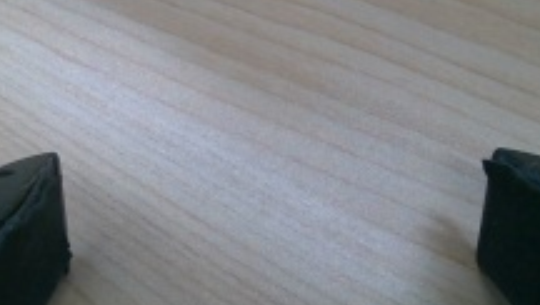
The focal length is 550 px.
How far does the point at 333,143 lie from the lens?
11.7cm

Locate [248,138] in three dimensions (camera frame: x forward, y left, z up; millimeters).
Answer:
(116, 5, 3)

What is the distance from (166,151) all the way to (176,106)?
0.011 m

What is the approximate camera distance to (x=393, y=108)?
122 millimetres

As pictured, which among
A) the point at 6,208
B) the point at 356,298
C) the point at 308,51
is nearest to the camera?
the point at 6,208

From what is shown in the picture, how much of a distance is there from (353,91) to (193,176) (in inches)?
1.60

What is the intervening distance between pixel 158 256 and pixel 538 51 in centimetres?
9.9

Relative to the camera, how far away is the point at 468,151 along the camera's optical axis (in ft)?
0.388

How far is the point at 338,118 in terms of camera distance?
0.120 meters

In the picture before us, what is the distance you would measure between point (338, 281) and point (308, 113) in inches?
1.44

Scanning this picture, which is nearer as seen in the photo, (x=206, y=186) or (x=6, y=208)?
(x=6, y=208)

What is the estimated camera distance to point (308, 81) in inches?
4.88

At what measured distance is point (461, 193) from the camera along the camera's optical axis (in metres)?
0.114

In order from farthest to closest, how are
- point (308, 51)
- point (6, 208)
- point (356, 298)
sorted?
point (308, 51)
point (356, 298)
point (6, 208)

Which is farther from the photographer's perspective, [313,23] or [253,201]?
[313,23]

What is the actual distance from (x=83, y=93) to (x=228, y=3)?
0.042 meters

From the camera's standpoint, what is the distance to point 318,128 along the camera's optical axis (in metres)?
0.118

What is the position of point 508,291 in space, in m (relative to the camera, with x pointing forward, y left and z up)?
(0.089, -0.038, -0.022)

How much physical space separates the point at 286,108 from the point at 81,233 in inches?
1.99

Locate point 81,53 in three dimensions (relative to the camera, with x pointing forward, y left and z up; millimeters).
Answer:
(124, 45, 23)

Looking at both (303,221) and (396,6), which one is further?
(396,6)

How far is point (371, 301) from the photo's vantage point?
0.103m

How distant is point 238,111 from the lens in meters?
0.120
